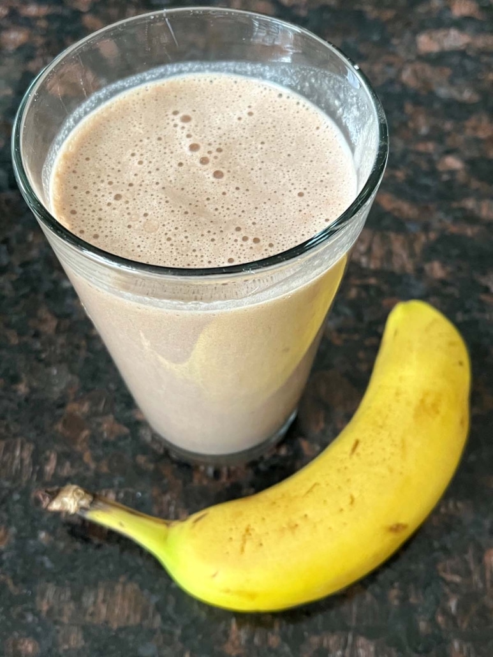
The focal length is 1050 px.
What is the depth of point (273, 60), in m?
0.372
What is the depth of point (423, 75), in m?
0.527
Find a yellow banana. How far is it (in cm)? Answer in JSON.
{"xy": [327, 491], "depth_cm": 34.9}
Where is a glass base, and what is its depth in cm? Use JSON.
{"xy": [234, 455], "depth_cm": 40.5}
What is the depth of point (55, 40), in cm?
53.7
